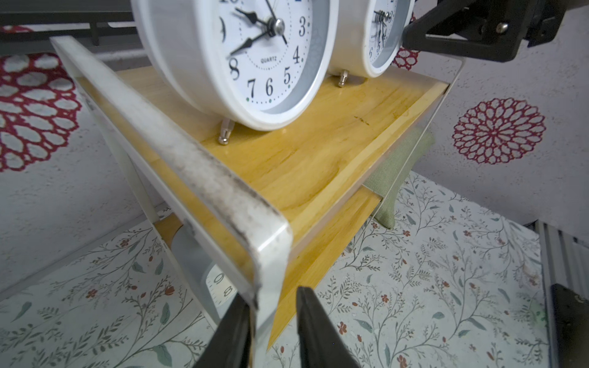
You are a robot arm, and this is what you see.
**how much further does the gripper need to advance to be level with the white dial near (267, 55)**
Approximately 0.056 m.

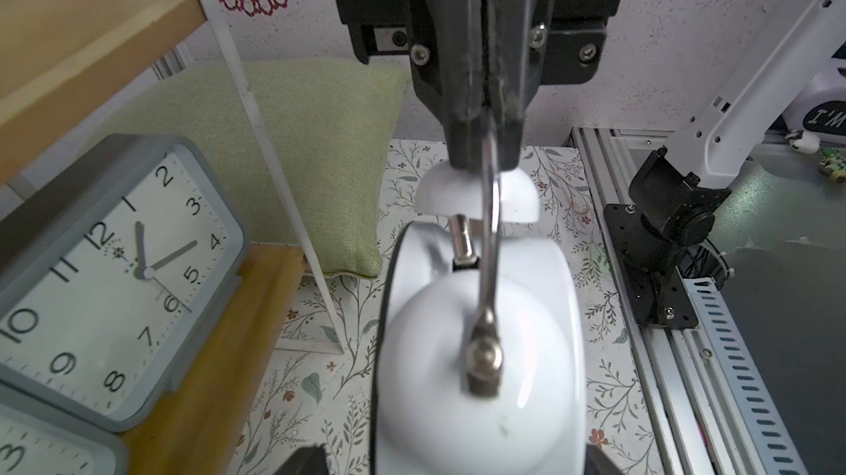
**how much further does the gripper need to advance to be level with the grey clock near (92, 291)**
Approximately 0.092 m.

